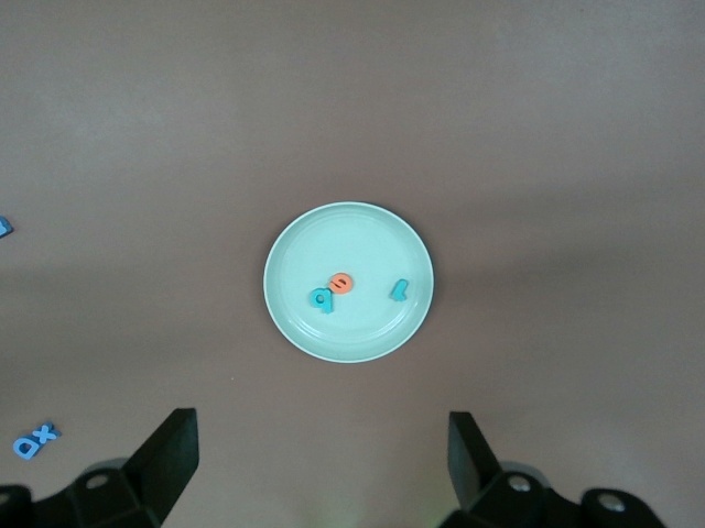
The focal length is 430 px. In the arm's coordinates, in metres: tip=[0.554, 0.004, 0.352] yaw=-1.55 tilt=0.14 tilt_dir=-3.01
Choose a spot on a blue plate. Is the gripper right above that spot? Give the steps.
Blue plate: at (356, 239)
Spot straight below the gripper: (338, 241)
Gap right in the picture ≈ 0.022 m
Gap up in the picture ≈ 0.003 m
Picture right, in the arm's axes = (cos(yaw), sin(yaw)) = (cos(-1.55), sin(-1.55)) = (0.021, -1.000)
Picture up, in the arm's axes = (-sin(yaw), cos(yaw)) = (1.000, 0.021)
Move = gap right × picture right + gap up × picture up = 0.022 × (0.021, -1.000) + 0.003 × (1.000, 0.021) = (0.003, -0.022) m
Target = tip + move = (0.554, 0.004) + (0.003, -0.022) = (0.557, -0.018) m
Length of the move = √(0.003² + (-0.022)²) = 0.022 m
Lined up (within 0.02 m)? 0.022 ≥ 0.02, so no
